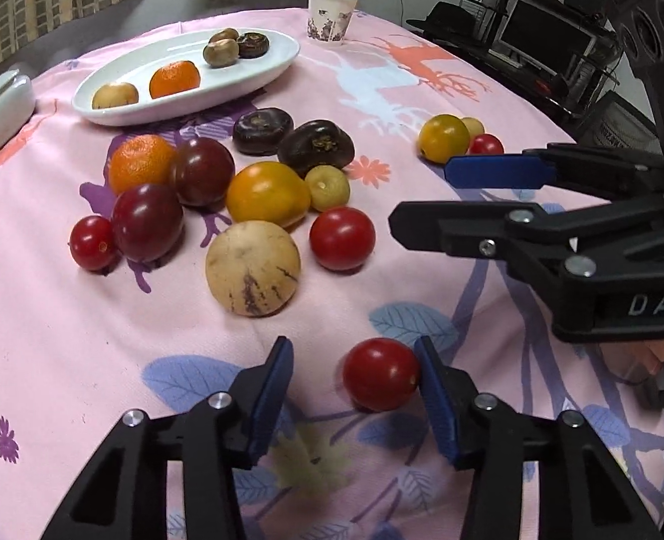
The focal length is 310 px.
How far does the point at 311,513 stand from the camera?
8.8 cm

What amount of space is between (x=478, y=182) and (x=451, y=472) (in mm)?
141

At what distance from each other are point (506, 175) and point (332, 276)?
10.3cm

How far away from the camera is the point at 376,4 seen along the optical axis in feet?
2.873

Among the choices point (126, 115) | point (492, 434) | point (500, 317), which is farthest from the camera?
point (126, 115)

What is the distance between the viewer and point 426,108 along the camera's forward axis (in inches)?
10.41

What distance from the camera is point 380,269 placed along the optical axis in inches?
6.18

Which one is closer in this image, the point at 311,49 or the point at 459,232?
the point at 459,232

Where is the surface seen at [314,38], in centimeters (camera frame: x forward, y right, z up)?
(34.3, -3.1, 32.5)

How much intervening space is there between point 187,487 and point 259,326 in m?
0.086

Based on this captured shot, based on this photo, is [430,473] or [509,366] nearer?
[430,473]

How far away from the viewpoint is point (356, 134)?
0.740ft

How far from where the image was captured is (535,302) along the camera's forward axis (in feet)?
0.510

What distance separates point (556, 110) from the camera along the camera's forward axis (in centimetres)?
67.3

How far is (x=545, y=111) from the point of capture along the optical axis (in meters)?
0.711

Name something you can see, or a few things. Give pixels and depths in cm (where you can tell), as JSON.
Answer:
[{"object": "desk", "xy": [28, 336]}, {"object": "small red tomato", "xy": [380, 373], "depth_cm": 10.1}]

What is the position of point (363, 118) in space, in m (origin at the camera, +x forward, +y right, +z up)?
(0.240, 0.025, 0.130)

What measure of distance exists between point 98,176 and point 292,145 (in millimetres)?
152
